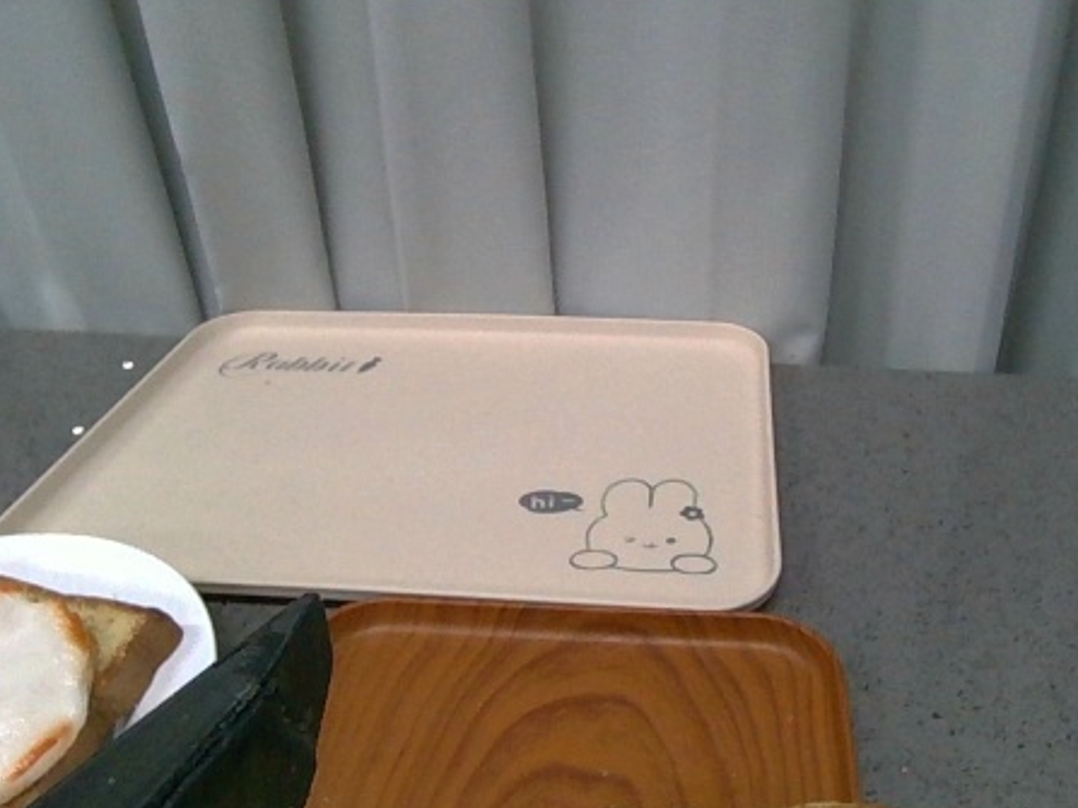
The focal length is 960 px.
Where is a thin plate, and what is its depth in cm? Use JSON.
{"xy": [346, 457], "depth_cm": 53.0}
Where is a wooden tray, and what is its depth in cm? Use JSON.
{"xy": [490, 727], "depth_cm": 37.2}
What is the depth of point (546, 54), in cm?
55.1
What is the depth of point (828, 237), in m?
0.594
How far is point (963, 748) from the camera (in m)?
0.365
